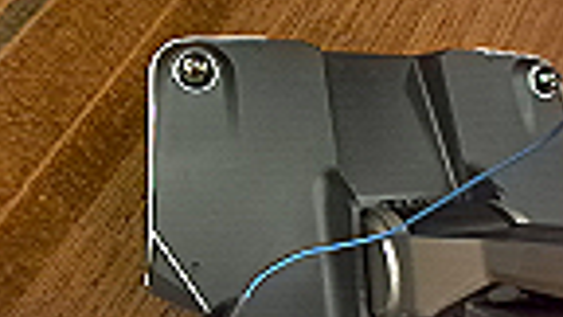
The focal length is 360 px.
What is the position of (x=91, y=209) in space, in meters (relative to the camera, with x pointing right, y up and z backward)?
(-0.353, -0.095, -0.672)

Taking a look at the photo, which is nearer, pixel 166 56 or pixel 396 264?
pixel 396 264

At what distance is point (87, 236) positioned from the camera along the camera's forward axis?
2.175 ft

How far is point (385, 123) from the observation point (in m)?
0.525

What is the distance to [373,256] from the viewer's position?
377mm

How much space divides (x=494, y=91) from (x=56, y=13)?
0.789m

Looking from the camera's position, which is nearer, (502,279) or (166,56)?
(502,279)

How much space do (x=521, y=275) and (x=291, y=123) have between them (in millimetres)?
299

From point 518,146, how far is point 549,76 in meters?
0.143

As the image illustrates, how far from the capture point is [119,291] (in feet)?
2.156

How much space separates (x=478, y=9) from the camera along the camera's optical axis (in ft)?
2.990

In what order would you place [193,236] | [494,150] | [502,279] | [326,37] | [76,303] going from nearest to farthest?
[502,279], [193,236], [494,150], [76,303], [326,37]

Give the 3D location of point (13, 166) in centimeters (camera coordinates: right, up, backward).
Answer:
(-47.4, -1.4, -64.3)

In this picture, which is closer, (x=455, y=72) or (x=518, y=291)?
(x=518, y=291)

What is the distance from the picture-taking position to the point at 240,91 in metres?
0.453

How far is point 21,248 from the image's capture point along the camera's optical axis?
0.632m

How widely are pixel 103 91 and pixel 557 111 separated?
799 millimetres

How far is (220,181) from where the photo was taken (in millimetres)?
428

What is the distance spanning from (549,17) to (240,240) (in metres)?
1.067

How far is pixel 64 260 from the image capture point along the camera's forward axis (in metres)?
0.651

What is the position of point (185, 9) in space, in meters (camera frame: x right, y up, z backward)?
(-0.198, 0.308, -0.743)

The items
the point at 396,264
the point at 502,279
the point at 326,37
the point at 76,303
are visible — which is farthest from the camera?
the point at 326,37

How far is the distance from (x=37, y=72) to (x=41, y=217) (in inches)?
10.48
